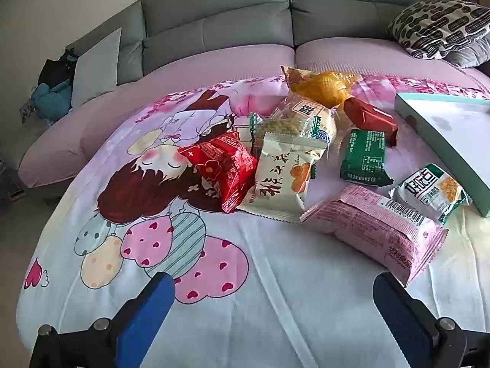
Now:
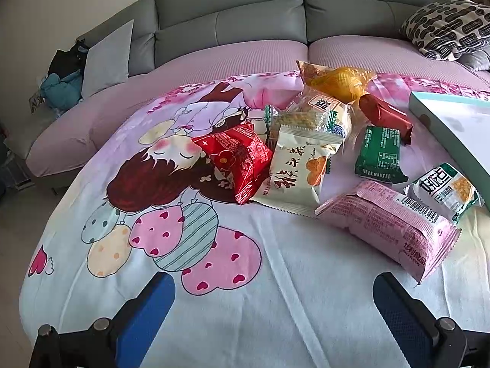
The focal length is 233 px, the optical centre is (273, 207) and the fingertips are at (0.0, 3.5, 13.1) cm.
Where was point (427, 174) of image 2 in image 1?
[412, 176]
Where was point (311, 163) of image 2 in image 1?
[295, 169]
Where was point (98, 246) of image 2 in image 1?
[91, 258]
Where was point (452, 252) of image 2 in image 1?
[440, 253]
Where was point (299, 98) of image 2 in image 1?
[284, 104]
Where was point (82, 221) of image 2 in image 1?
[75, 233]
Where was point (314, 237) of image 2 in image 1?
[300, 243]
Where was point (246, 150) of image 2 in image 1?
[231, 160]
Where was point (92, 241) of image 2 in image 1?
[85, 253]
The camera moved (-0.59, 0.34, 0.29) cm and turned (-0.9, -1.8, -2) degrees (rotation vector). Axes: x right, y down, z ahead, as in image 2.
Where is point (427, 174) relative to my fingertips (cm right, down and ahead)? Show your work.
Same point in image 1: (412, 176)
Lens distortion: too large to triangulate
Estimated depth: about 18.1 cm
Right of the camera: about 14.3 cm
Down from the camera: about -3.0 cm
From the fingertips = (right, down, depth) - fingertips = (14.3, -3.0, 18.1) - (0.0, 3.5, 13.1) = (14.3, -6.5, 5.0) cm
Is that point where the fingertips would close? no
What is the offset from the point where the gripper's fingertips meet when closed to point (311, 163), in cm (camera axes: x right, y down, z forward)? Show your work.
Same point in image 1: (295, 169)
Lens distortion: small
With the camera's turn undone = (295, 169) rotated by (0.9, 1.8, 2) degrees = (304, 166)
Shift in x = 304 - 311 = -7 px, too small to triangulate
Estimated depth: about 20.8 cm
Right of the camera = (x - centre x) * depth / focal length = (311 - 273) * 20.8 / 233 = 3.4 cm
Down from the camera = (y - centre y) * depth / focal length = (163 - 207) * 20.8 / 233 = -3.9 cm
From the fingertips = (right, down, depth) - fingertips = (3.4, -3.9, 20.8) - (0.0, 3.5, 13.1) = (3.4, -7.4, 7.7) cm
Is that point where the fingertips would close? no
